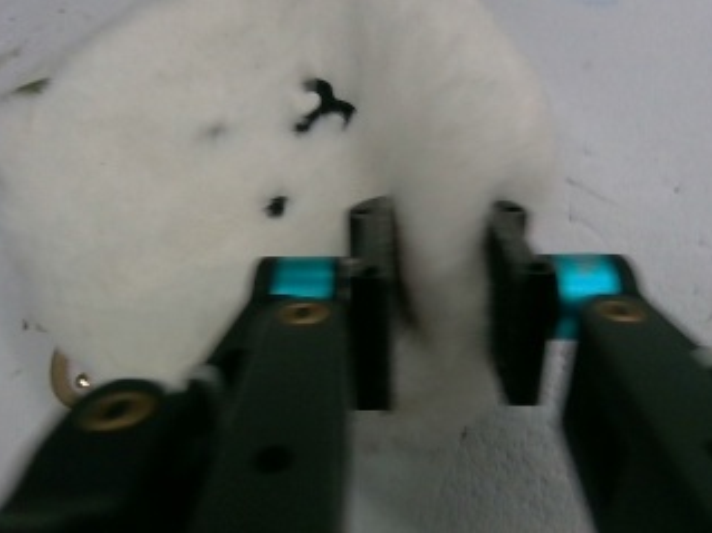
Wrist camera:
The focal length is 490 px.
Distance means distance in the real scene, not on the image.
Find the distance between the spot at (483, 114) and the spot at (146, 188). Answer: 0.083 meters
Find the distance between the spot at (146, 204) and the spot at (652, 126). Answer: 0.130 meters
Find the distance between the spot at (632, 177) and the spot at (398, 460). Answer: 0.087 meters
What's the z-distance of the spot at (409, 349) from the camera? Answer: 0.096 meters
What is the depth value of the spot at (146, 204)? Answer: 0.123 meters
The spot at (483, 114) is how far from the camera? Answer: 0.092 meters
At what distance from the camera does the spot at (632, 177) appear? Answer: 0.114 meters
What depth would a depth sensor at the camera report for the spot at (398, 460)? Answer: 0.099 meters
